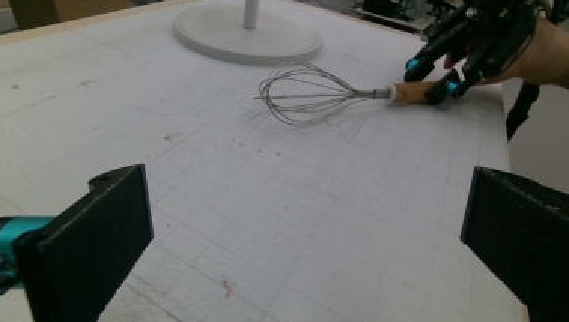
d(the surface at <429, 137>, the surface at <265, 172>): 184 mm
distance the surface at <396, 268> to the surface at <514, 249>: 131 mm
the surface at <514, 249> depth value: 75 mm
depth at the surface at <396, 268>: 198 mm
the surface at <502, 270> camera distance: 79 mm
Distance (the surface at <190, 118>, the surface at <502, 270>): 256 mm
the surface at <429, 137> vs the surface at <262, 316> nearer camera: the surface at <262, 316>
